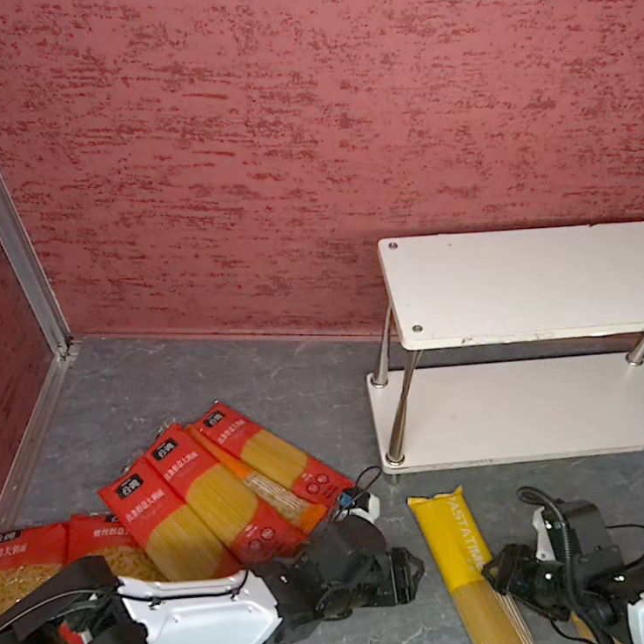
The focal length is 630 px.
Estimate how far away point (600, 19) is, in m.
0.814
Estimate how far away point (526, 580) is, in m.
0.795
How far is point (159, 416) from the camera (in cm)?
112.6
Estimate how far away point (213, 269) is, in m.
1.136
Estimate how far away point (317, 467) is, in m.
1.038
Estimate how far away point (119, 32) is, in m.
0.829
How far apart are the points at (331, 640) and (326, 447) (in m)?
0.325
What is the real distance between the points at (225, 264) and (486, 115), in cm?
49.9
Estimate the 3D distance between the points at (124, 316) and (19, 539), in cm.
48.4
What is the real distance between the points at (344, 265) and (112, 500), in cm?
55.2
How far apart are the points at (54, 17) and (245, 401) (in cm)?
62.7
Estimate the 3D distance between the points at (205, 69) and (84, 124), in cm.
21.0
